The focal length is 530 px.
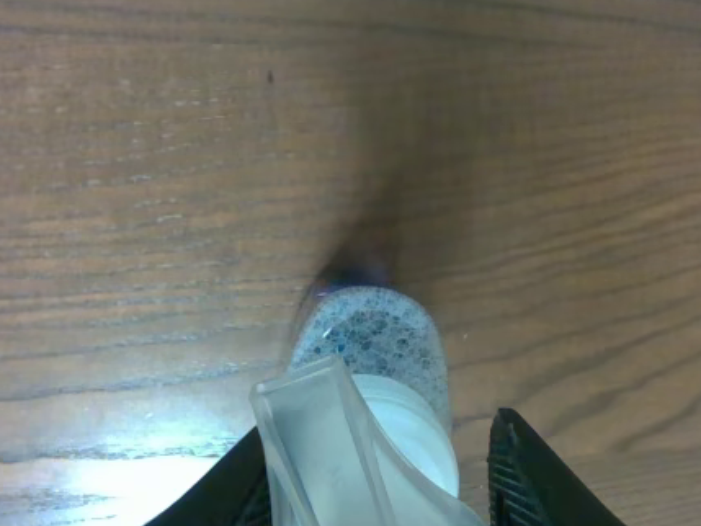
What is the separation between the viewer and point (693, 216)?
0.786 feet

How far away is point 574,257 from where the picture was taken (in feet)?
0.780

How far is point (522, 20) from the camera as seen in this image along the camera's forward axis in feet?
0.760

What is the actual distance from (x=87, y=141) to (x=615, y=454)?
0.274 meters

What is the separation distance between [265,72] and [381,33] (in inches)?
2.09

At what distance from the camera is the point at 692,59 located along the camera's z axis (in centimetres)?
23.6

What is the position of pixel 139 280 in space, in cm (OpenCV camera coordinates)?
(-8.8, 0.7, 22.9)

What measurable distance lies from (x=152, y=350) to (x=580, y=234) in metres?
0.196

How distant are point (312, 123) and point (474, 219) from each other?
3.26 inches

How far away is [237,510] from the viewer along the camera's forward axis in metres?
0.065

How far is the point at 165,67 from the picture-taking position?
0.741ft

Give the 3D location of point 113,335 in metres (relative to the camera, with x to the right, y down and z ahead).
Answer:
(-0.099, 0.030, 0.230)

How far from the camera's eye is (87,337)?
9.03 inches

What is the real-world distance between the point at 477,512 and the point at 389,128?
179 millimetres

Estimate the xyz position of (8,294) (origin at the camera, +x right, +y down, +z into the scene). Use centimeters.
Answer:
(-13.9, 1.3, 22.7)

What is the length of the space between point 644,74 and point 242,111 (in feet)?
0.605

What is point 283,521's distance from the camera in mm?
82

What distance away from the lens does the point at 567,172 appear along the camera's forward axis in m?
0.236
